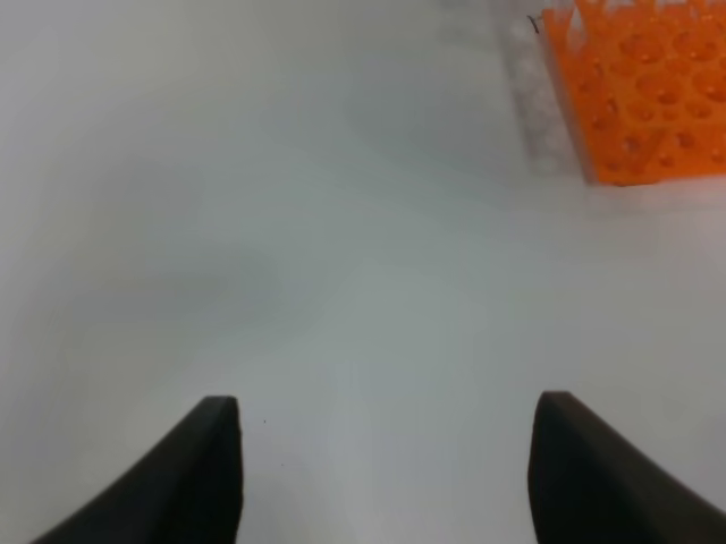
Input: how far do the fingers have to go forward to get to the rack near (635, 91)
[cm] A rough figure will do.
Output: 34 cm
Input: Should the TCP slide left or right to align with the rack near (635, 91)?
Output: right
